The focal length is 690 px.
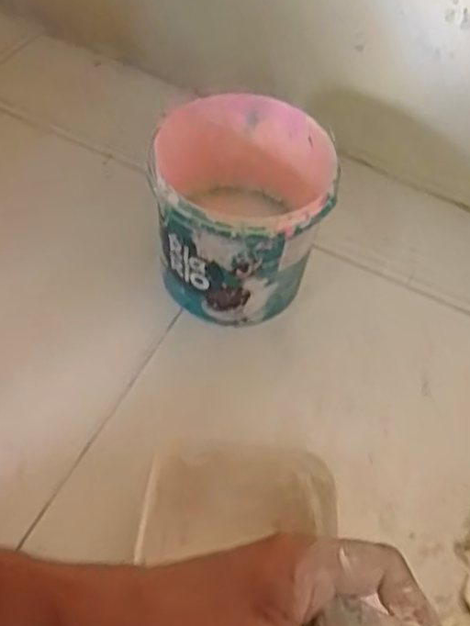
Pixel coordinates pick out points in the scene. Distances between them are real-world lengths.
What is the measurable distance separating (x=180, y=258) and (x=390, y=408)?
235mm

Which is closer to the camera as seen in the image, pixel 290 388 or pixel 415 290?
pixel 290 388

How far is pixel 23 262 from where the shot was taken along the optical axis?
0.917 meters

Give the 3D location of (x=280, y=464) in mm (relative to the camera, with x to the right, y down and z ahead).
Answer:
(35, 113, 553)

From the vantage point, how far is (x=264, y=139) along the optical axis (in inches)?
25.90

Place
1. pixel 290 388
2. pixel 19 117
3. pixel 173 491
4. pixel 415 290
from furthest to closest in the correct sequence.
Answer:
pixel 19 117
pixel 415 290
pixel 290 388
pixel 173 491

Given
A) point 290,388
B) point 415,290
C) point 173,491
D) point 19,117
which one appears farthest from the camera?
point 19,117

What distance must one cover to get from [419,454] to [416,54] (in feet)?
1.299

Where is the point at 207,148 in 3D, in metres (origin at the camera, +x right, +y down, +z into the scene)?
(-0.028, -0.168, 0.685)

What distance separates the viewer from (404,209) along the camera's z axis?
0.787 meters

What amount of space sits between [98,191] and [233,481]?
0.433 m

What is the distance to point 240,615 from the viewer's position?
11.66 inches

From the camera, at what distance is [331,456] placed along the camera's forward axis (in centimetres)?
61.8

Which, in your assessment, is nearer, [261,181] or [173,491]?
[173,491]

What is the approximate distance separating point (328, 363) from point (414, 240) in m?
0.191

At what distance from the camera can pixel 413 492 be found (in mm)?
610

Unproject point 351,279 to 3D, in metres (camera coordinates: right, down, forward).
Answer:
(0.120, -0.036, 0.714)

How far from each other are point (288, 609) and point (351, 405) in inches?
13.74

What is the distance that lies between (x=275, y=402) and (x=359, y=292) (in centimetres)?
15.2

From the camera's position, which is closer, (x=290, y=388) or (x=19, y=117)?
(x=290, y=388)

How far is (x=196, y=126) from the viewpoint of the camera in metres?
0.662

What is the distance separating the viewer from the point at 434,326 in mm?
703

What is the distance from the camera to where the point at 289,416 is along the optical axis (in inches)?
24.87
